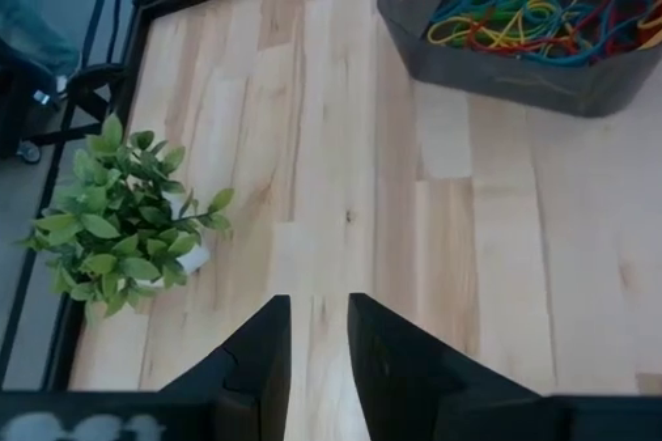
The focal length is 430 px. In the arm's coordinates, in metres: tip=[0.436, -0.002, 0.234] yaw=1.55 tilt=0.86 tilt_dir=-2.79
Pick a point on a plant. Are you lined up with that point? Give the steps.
Plant: at (117, 234)
Going straight down, the gripper lands at: (427, 391)
Offset right in the image: about -0.172 m
Offset up in the image: about 0.094 m
Image right, in the arm's axes = (cos(yaw), sin(yaw)) = (cos(1.55), sin(1.55)) = (0.021, 1.000)
Image up, in the arm's axes = (-sin(yaw), cos(yaw)) = (-1.000, 0.021)
Move = offset right * image right + offset up * image up = -0.172 * (0.021, 1.000) + 0.094 * (-1.000, 0.021) = (-0.098, -0.170) m
New position = tip + move = (0.436, -0.002) + (-0.098, -0.170) = (0.338, -0.172) m
Distance to move = sqrt((-0.098)^2 + (-0.170)^2) = 0.196 m
Lined up (within 0.02 m)? 0.196 >= 0.02, so no
